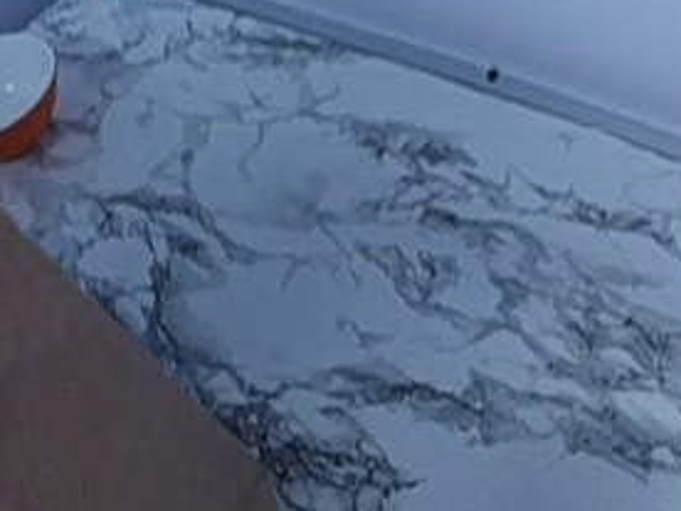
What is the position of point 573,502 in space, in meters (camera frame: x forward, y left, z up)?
(0.422, -0.121, -0.130)

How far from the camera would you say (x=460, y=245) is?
0.53 m

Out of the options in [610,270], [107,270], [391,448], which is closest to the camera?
[391,448]

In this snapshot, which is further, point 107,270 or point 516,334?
point 107,270

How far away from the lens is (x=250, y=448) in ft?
1.52

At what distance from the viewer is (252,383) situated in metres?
0.49

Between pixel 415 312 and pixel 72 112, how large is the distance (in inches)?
12.88

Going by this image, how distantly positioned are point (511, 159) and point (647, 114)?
4.43 inches

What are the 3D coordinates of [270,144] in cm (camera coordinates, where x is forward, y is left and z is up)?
(59.8, 5.0, 7.8)

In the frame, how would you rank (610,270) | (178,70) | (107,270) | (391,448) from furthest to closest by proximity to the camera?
(178,70)
(107,270)
(610,270)
(391,448)

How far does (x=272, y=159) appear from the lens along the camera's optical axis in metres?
0.59

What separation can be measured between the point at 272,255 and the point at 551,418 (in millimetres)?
202

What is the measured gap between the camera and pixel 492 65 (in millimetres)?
631

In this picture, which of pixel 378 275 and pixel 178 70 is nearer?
pixel 378 275

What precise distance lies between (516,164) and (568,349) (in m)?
0.14

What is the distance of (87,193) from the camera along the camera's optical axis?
591 mm

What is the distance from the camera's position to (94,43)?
694mm

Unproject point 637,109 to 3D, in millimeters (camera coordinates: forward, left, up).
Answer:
(582, -215, 103)

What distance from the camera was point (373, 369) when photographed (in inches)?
19.04

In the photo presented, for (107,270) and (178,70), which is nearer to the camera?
(107,270)

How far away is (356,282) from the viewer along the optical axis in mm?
521

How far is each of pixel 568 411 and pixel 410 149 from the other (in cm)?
21.6

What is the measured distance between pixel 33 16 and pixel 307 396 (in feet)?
1.74
